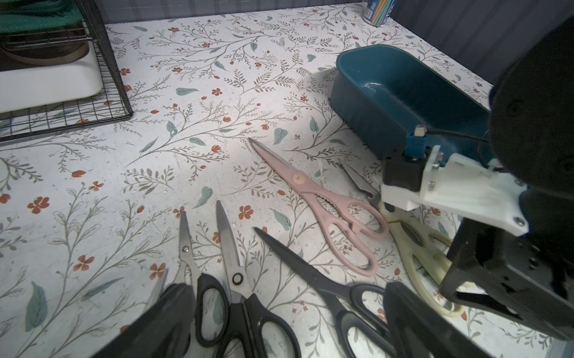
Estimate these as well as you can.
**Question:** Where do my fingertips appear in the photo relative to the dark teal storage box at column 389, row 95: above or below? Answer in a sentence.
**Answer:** In the photo, the fingertips are below the dark teal storage box at column 389, row 95.

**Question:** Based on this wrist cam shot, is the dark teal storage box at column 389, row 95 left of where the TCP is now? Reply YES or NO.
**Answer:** NO

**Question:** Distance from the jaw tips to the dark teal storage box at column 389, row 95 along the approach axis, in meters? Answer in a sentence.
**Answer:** For the fingertips to be even with the dark teal storage box at column 389, row 95, the arm must advance 0.343 meters.

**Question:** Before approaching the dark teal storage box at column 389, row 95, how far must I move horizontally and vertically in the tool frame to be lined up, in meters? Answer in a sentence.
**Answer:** It's 0.195 meters to the right and 0.048 meters up in the gripper's frame.

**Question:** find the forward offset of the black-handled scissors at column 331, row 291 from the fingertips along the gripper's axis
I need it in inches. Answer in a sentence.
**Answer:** Looking down the gripper's axis, the fingertips are behind the black-handled scissors at column 331, row 291 by 2.5 inches.

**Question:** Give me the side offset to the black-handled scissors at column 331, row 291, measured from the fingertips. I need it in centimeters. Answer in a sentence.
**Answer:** The side-to-side move that centers the gripper on the black-handled scissors at column 331, row 291 is 4.3 centimeters to the right.

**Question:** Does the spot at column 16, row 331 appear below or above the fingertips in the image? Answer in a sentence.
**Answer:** In the image, the spot at column 16, row 331 is below the fingertips.

